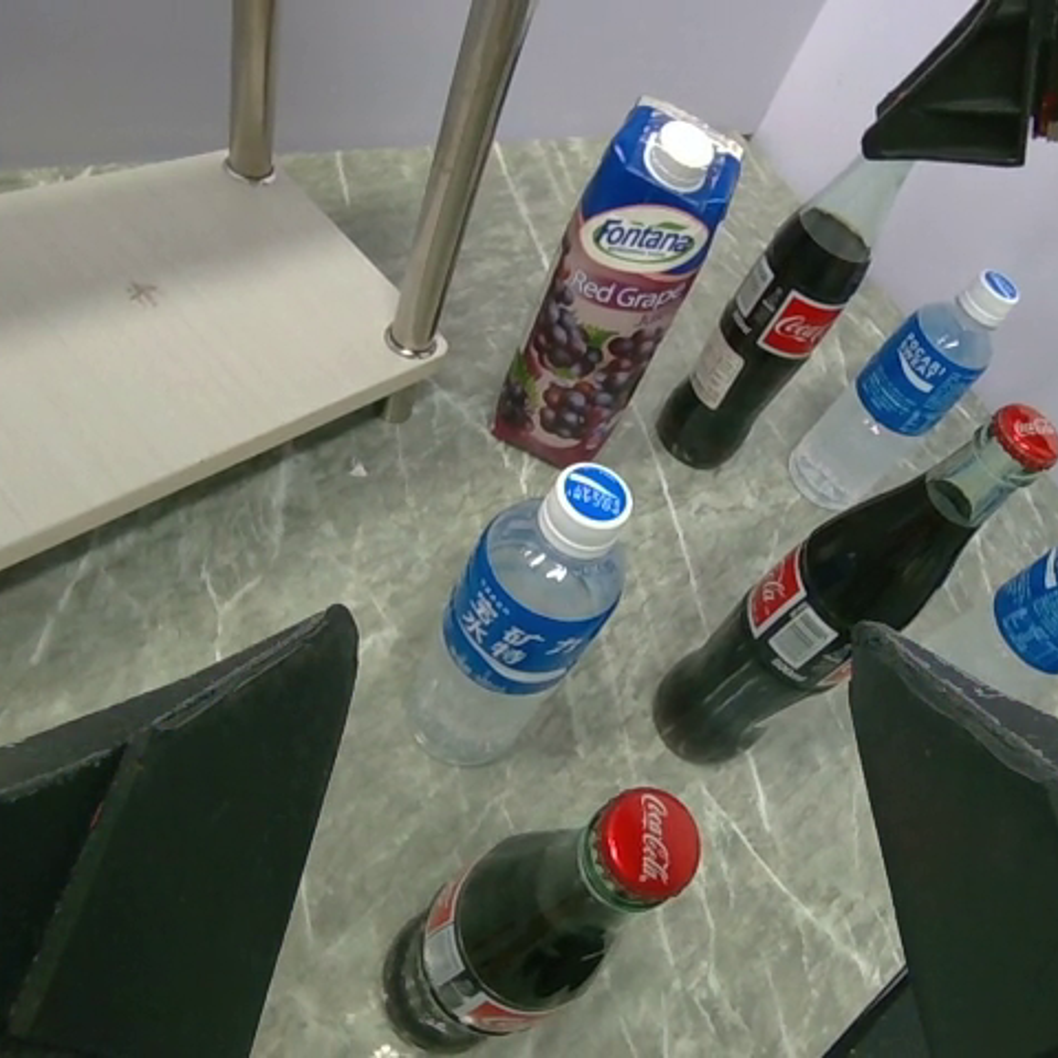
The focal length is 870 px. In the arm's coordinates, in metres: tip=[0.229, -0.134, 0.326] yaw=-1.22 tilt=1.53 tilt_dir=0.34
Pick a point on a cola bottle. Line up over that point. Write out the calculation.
Cola bottle: at (880, 560)
Where the gripper would land: (356, 967)
Error right in the image: about 0.160 m
Error up in the image: about 0.133 m
Image right, in the arm's axes = (cos(yaw), sin(yaw)) = (cos(-1.22), sin(-1.22)) = (0.344, -0.939)
Image up, in the arm's axes = (-sin(yaw), cos(yaw)) = (0.939, 0.344)
Move = error right * image right + error up * image up = 0.160 * (0.344, -0.939) + 0.133 * (0.939, 0.344) = (0.180, -0.104) m
New position = tip + move = (0.229, -0.134) + (0.180, -0.104) = (0.409, -0.238) m
Length of the move = sqrt(0.180^2 + (-0.104)^2) = 0.208 m
Already lined up (within 0.02 m)? 0.208 >= 0.02, so no
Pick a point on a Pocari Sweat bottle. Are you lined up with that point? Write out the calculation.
Pocari Sweat bottle: at (536, 594)
Where the gripper would land: (356, 967)
Error right in the image: about 0.025 m
Error up in the image: about 0.105 m
Image right, in the arm's axes = (cos(yaw), sin(yaw)) = (cos(-1.22), sin(-1.22)) = (0.344, -0.939)
Image up, in the arm's axes = (-sin(yaw), cos(yaw)) = (0.939, 0.344)
Move = error right * image right + error up * image up = 0.025 * (0.344, -0.939) + 0.105 * (0.939, 0.344) = (0.107, 0.013) m
New position = tip + move = (0.229, -0.134) + (0.107, 0.013) = (0.336, -0.121) m
Length of the move = sqrt(0.107^2 + 0.013^2) = 0.108 m
Lined up (within 0.02 m)? 0.108 >= 0.02, so no
